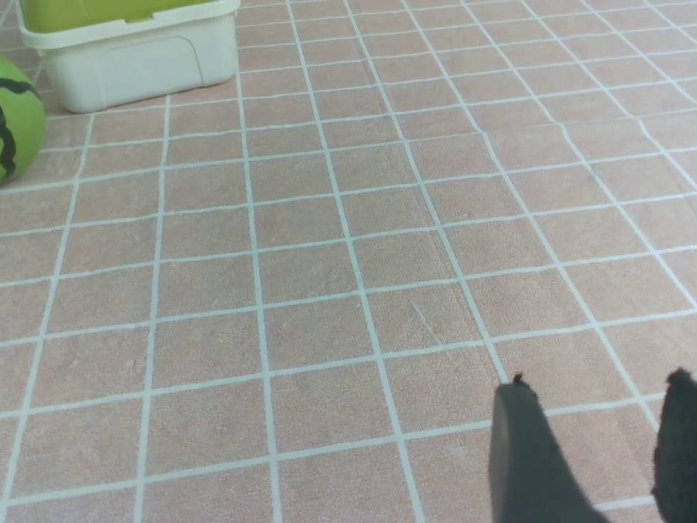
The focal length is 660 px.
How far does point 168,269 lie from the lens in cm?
31.4

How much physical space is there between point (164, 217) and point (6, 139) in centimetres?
9.3

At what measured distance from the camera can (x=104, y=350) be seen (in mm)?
279

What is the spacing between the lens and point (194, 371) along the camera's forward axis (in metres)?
0.27

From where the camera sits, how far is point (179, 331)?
0.930ft

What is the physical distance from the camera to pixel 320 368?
0.26 m

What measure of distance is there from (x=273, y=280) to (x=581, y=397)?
0.462ft

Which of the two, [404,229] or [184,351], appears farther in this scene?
[404,229]

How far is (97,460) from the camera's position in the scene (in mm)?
240

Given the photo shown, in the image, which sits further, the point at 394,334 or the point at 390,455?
the point at 394,334

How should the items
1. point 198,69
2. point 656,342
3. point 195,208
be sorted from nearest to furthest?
point 656,342 → point 195,208 → point 198,69

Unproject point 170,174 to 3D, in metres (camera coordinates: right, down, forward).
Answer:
(-0.100, -0.049, 0.370)

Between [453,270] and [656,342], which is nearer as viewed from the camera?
[656,342]

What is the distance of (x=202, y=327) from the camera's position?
0.934ft

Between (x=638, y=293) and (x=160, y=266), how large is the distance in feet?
0.71

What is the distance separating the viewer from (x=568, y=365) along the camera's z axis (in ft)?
0.84

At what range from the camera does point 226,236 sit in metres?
0.33

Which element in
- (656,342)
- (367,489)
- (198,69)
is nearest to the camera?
(367,489)

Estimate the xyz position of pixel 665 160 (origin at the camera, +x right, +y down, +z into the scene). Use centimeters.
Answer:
(16.5, -5.3, 34.8)

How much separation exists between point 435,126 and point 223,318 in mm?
182

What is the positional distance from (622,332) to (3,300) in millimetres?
274

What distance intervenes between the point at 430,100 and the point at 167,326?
8.76 inches

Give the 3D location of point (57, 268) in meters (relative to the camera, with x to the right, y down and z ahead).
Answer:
(-0.141, 0.003, 0.319)
